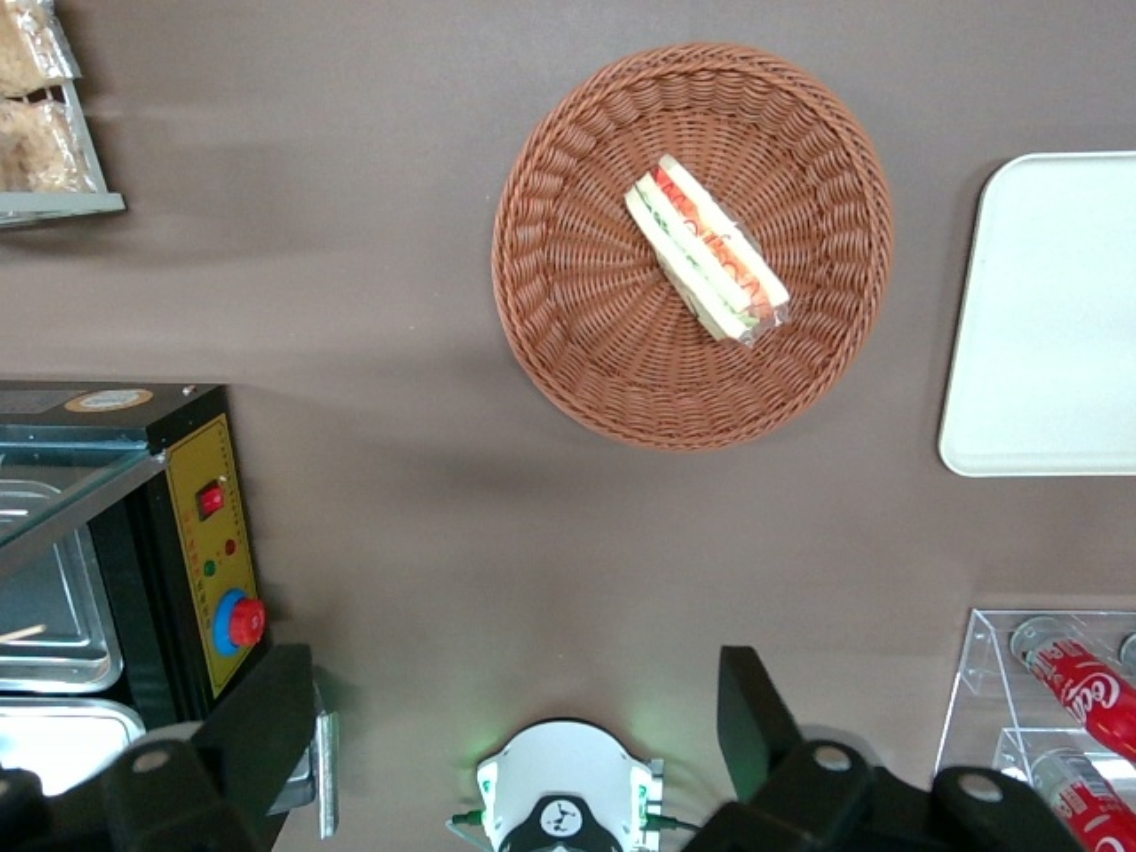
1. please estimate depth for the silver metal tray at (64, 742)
About 59.1 cm.
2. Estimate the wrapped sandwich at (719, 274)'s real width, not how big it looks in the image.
About 5.6 cm.
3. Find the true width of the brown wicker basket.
About 28.8 cm.
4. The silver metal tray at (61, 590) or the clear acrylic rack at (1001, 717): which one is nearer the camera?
The silver metal tray.
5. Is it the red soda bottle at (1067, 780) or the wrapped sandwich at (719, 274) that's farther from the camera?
The red soda bottle.
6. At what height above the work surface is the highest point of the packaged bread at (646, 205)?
About 12.9 cm.
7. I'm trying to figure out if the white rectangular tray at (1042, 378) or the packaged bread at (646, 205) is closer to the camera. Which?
The packaged bread.
